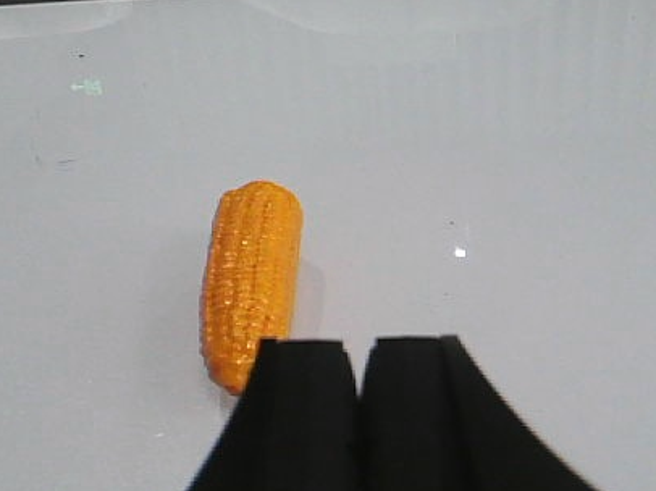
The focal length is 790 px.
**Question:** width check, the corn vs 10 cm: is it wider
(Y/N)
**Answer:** N

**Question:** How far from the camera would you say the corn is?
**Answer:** 39.3 cm

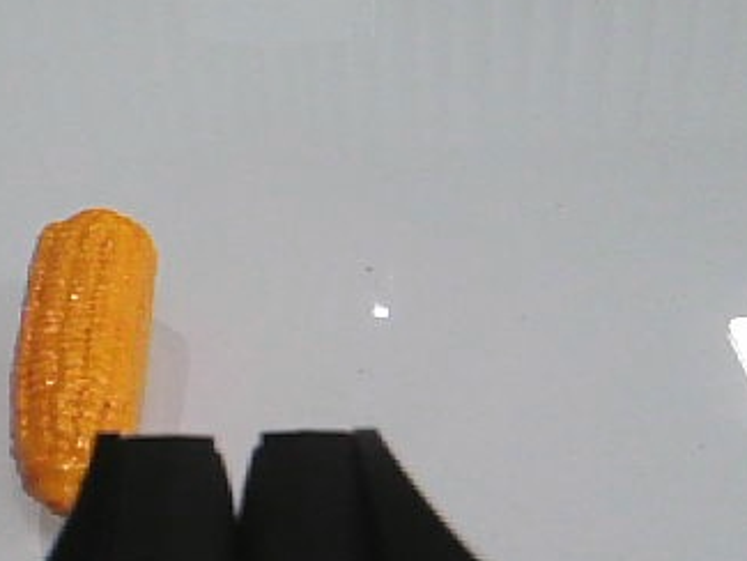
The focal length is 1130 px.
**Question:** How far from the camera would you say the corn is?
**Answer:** 35.9 cm

